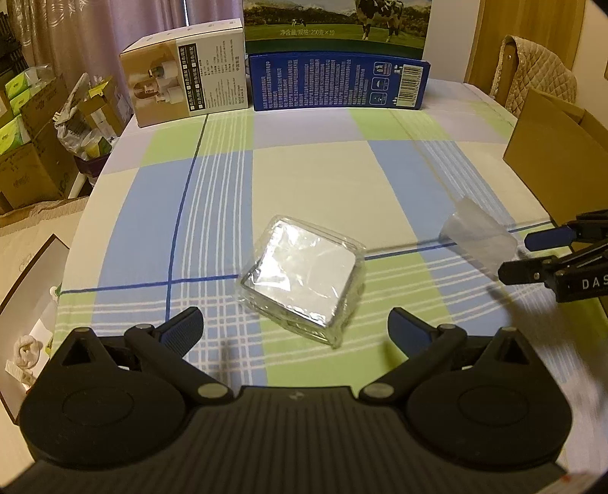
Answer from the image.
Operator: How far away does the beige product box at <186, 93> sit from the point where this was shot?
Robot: 353 mm
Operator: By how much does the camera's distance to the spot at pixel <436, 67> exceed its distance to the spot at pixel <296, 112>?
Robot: 280 mm
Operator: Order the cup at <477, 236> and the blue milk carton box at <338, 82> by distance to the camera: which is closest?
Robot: The cup
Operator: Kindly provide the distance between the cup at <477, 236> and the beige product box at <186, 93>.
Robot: 410 mm
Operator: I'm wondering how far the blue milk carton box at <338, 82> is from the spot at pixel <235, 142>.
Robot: 180 mm
